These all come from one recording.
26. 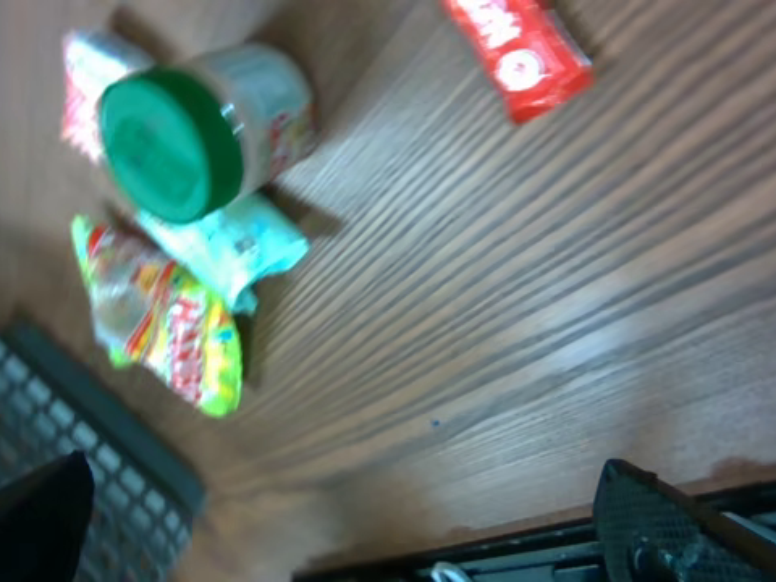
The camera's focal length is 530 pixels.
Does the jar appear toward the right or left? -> left
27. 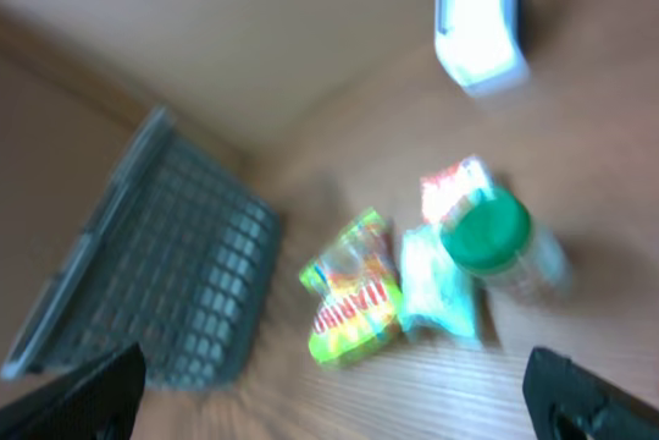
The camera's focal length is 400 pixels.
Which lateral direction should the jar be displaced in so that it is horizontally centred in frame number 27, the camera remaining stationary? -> left
